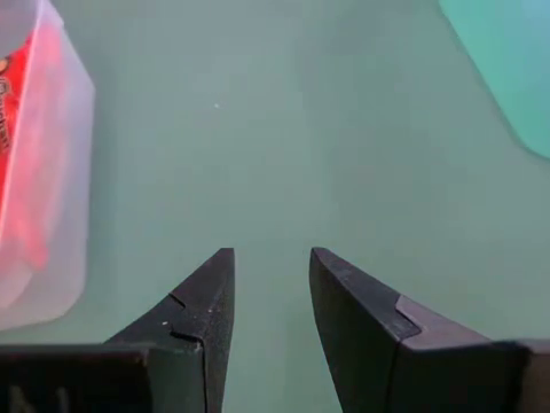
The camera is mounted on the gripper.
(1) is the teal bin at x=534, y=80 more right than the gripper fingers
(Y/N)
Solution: Y
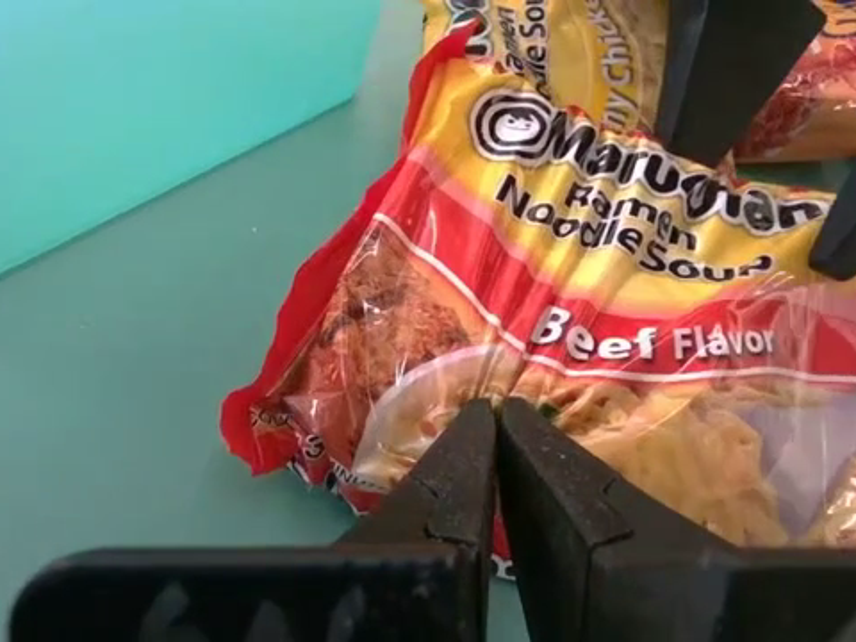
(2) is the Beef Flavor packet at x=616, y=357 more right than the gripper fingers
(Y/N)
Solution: Y
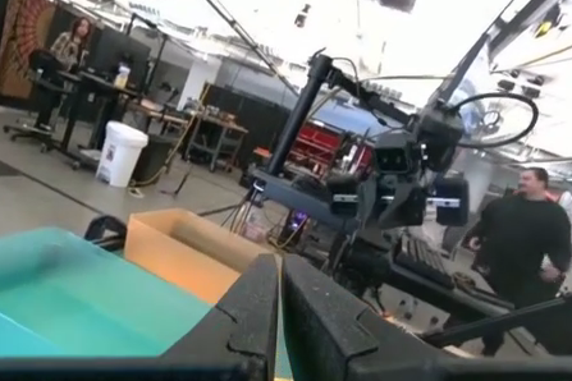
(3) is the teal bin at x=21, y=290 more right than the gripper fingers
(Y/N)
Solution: N
